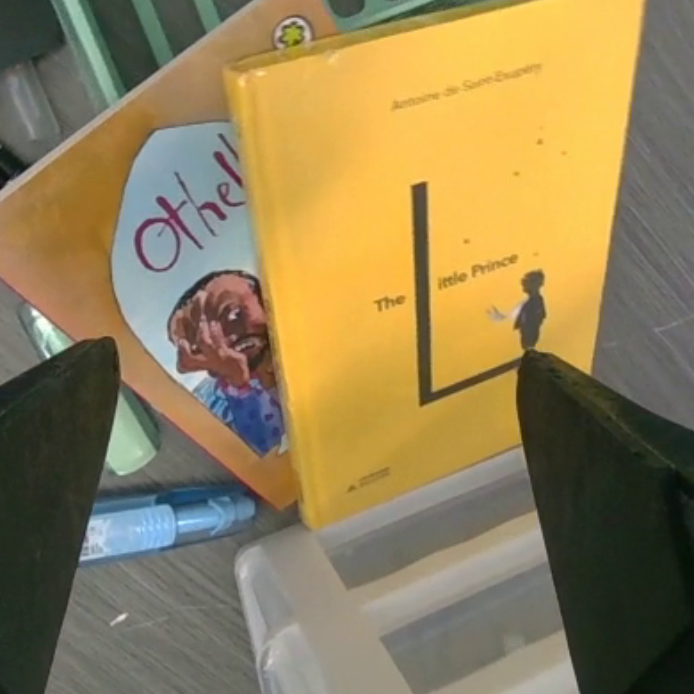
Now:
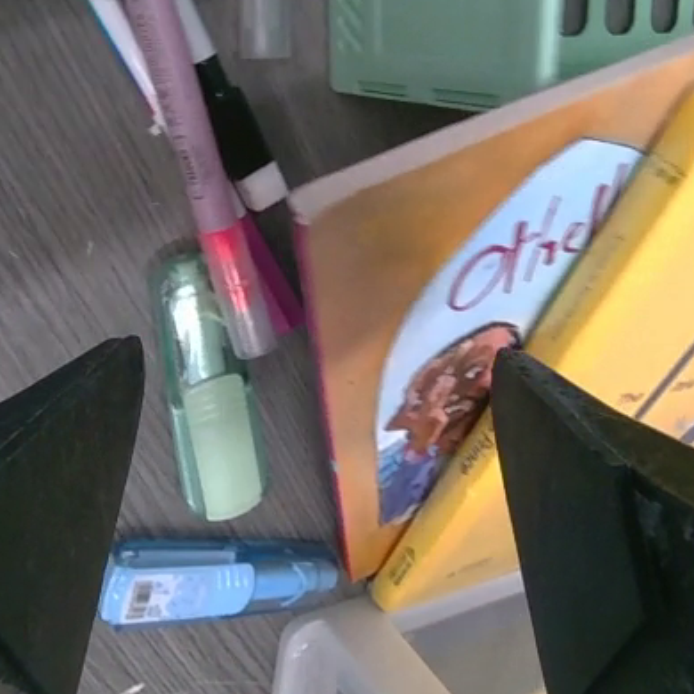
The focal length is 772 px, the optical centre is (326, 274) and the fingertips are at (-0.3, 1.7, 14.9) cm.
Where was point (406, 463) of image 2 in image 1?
[235, 398]
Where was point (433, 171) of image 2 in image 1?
[35, 186]
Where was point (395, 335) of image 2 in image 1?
[116, 301]
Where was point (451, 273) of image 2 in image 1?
[125, 247]
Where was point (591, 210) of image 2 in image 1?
[227, 172]
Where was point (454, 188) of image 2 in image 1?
[67, 192]
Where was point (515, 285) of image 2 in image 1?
[203, 241]
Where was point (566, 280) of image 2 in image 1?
[252, 226]
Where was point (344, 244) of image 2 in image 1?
[6, 252]
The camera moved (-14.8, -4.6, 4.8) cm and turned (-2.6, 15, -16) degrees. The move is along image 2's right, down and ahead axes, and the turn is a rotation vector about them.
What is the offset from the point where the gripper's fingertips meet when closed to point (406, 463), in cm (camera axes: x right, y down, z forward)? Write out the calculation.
Same point in image 1: (235, 398)
Lens distortion: small
Corrected for the turn = (235, 398) rotated by (2.6, -15, 16) degrees = (-7, 309)
Disparity in x = -7 - 406 = -413 px
Pixels from centre = -7 - 326 = -333 px
Depth = (focal length × move right - pixels from centre × move ahead) / disparity = (772 × (-14.8) - (-333) × 4.8) / (-413) = (-11425.6 - (-1598.4)) / (-413) = -9827.2 / (-413) = 23.8 cm
Right of the camera = (x - centre x) × depth / focal length = (406 - 326) × 23.8 / 772 = 2.5 cm
Down from the camera = (y - centre y) × depth / focal length = (463 - 274) × 23.8 / 772 = 5.8 cm
Offset = (right, down, depth) - fingertips = (2.5, 5.8, 23.8) - (-0.3, 1.7, 14.9) = (2.8, 4.1, 8.9) cm
Is that point where the fingertips would close? no
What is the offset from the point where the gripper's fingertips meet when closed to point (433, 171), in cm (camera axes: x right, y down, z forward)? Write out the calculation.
Same point in image 1: (35, 186)
Lens distortion: small
Corrected for the turn = (35, 186) rotated by (2.6, -15, 16) degrees = (-180, 15)
Disparity in x = -180 - 433 = -613 px
Pixels from centre = -180 - 326 = -506 px
Depth = (focal length × move right - pixels from centre × move ahead) / disparity = (772 × (-14.8) - (-506) × 4.8) / (-613) = (-11425.6 - (-2428.8)) / (-613) = -8996.8 / (-613) = 14.7 cm
Right of the camera = (x - centre x) × depth / focal length = (433 - 326) × 14.7 / 772 = 2.0 cm
Down from the camera = (y - centre y) × depth / focal length = (171 - 274) × 14.7 / 772 = -2.0 cm
Offset = (right, down, depth) - fingertips = (2.0, -2.0, 14.7) - (-0.3, 1.7, 14.9) = (2.3, -3.7, -0.2) cm
Is that point where the fingertips would close? no
